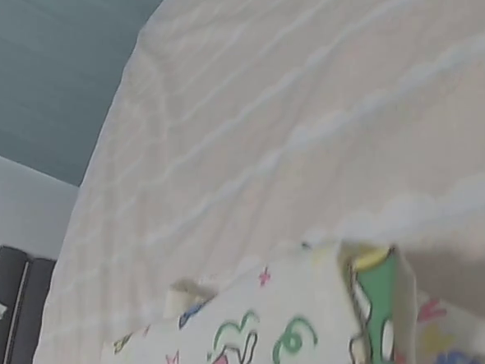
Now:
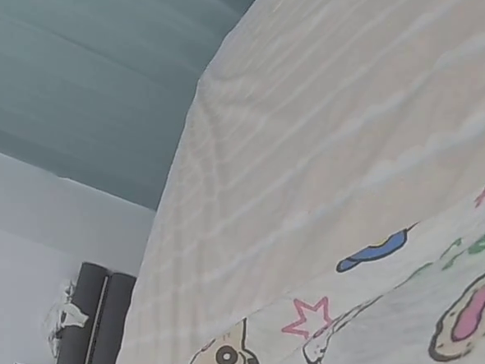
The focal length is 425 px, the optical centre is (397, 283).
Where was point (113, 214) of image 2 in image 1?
[37, 192]
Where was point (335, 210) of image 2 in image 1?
[409, 92]
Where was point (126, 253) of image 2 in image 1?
[47, 236]
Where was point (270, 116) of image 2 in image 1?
[252, 23]
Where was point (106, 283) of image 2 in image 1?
[26, 269]
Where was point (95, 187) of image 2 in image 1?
[19, 162]
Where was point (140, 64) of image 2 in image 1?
[77, 18]
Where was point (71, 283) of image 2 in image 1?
out of view
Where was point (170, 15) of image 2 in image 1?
out of view
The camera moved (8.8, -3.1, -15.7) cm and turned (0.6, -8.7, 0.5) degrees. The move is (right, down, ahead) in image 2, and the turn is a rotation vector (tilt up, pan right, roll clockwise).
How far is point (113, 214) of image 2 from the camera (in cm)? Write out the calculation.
In image 1: (37, 192)
Lens distortion: too large to triangulate
Depth ≈ 222.7 cm
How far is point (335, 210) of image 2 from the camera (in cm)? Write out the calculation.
In image 1: (409, 92)
Lens distortion: too large to triangulate
Depth ≈ 35.4 cm
